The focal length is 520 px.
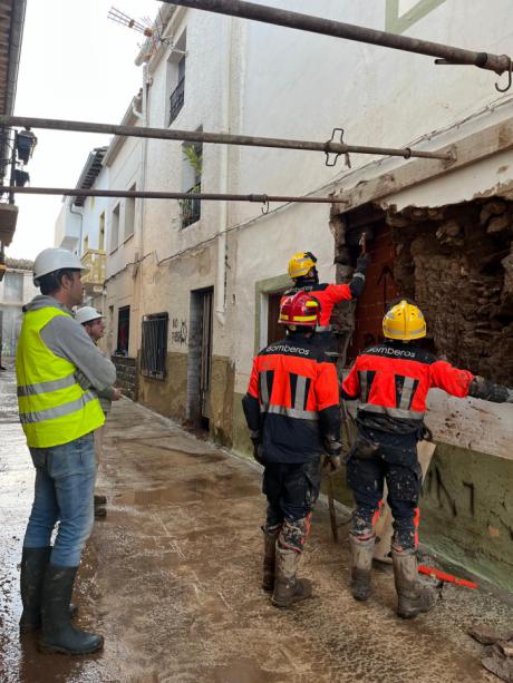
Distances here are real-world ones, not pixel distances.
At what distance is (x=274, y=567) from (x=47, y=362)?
1.81m

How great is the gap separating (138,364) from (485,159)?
9914 mm

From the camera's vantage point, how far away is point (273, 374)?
3027 mm

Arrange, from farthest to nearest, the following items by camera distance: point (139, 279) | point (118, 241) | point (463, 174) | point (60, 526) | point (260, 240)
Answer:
point (118, 241) → point (139, 279) → point (260, 240) → point (463, 174) → point (60, 526)

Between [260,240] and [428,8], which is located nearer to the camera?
[428,8]

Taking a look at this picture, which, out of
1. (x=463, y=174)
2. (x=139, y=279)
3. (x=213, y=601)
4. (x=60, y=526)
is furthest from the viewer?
(x=139, y=279)

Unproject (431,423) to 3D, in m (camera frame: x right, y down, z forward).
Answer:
(1.25, 0.59, 3.70)

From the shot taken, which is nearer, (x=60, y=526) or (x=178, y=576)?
(x=60, y=526)

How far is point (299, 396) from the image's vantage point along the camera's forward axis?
2.94m

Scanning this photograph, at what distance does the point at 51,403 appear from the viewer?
2432 millimetres

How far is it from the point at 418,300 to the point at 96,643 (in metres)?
3.02

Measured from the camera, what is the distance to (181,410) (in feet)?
30.2

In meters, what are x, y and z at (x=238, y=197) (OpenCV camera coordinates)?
(-0.15, -1.16, 4.18)

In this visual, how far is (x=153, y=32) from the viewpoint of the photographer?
1108 cm

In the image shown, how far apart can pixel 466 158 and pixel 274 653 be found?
3.14m

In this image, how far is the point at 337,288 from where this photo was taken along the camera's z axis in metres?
3.87

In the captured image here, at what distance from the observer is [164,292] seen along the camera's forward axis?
34.3 feet

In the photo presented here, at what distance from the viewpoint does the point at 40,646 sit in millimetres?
2432

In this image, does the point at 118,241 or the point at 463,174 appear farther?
the point at 118,241

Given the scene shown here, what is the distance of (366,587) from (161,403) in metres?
7.73

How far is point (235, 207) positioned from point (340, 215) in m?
2.78

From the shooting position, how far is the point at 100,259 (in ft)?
54.9

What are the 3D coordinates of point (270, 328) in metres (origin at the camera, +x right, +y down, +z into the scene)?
(0.17, -0.17, 6.45)
